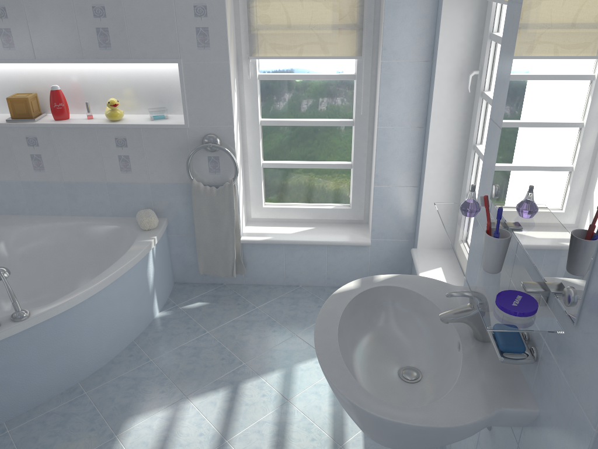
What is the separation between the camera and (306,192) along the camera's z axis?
313cm

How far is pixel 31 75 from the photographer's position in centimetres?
291

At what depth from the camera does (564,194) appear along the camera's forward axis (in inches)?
42.0

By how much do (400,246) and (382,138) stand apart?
0.66 meters

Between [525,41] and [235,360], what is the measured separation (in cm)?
194

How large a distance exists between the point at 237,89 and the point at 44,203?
4.36 feet

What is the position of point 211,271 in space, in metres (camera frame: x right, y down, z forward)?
(-0.52, 0.28, 3.11)

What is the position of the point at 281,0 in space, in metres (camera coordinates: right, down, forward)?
(-0.09, -1.14, 2.63)

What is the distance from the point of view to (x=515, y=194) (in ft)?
4.42

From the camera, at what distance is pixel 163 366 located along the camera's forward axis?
2557 mm

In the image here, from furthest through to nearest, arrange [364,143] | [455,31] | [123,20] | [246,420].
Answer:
[364,143] > [123,20] > [455,31] > [246,420]

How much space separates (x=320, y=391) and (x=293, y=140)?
140 cm

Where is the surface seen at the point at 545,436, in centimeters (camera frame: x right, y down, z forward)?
(55, 47, 115)

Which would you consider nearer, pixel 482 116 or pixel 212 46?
pixel 482 116

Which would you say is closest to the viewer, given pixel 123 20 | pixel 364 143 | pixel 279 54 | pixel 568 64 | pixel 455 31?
pixel 568 64

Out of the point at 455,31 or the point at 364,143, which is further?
the point at 364,143

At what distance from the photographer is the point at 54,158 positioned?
2915 mm

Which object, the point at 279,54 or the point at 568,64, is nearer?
the point at 568,64

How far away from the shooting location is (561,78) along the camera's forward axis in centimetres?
109

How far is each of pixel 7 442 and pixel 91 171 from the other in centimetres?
144

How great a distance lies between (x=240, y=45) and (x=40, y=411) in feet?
6.67

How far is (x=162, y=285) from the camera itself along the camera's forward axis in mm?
2972

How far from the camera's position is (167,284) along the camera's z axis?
3.06 metres
